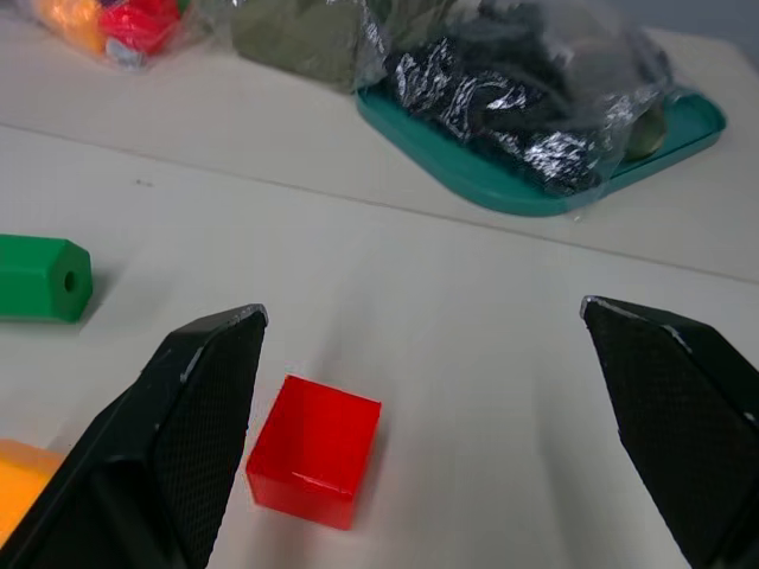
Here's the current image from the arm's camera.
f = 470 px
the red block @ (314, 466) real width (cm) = 2.9
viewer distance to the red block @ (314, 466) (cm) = 11.7
